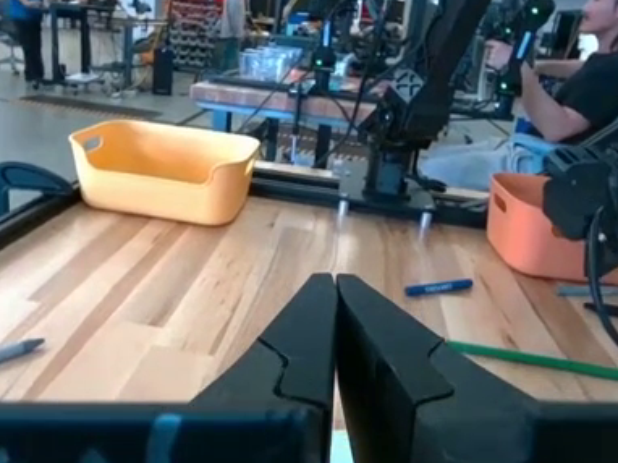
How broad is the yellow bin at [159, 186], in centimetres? about 19.7 centimetres
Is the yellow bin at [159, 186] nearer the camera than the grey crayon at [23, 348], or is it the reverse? the grey crayon
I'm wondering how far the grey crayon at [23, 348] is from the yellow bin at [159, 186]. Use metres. about 0.258 metres
